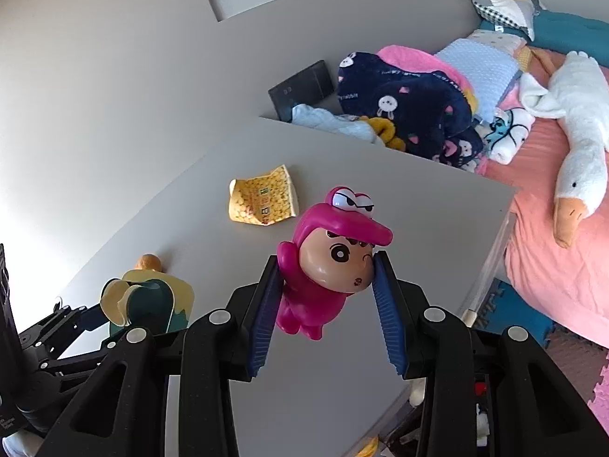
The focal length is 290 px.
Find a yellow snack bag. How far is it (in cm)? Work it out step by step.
Position in the image: (261, 200)
Edges: (228, 209), (294, 189)
Size in pixels = √((294 - 228)² + (209 - 189)²) = 69 px
Physical size ≈ 8.0 cm
Distance = focal length · physical size / size in pixels = 290 · 8.0 / 69 = 33.6 cm
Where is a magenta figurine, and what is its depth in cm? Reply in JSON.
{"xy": [326, 263], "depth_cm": 10.0}
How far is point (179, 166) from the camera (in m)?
0.48
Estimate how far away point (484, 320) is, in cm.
78.9
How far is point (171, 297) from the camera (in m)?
0.18
